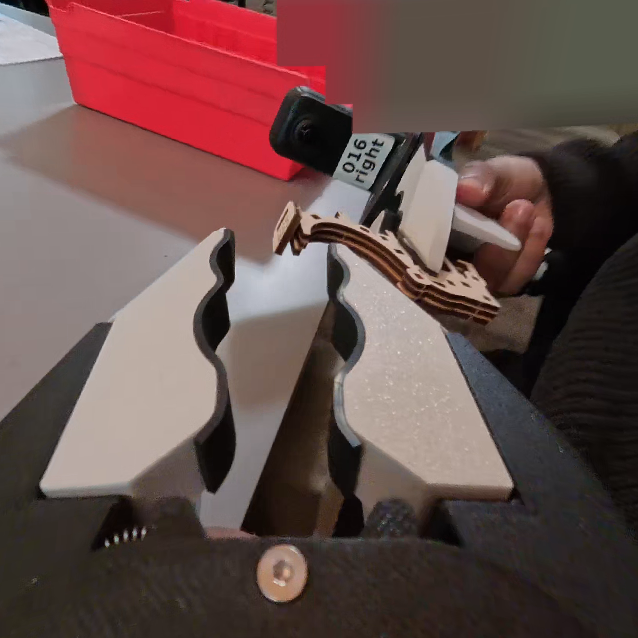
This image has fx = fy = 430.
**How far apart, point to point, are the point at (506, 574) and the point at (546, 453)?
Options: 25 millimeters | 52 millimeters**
25 millimeters

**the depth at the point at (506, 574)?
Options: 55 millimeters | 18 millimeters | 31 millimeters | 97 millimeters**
55 millimeters

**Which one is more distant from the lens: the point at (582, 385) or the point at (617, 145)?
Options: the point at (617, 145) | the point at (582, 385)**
the point at (617, 145)

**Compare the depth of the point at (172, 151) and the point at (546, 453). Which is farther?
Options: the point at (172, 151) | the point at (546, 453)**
the point at (172, 151)

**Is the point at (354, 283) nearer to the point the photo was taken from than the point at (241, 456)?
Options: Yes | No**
Yes

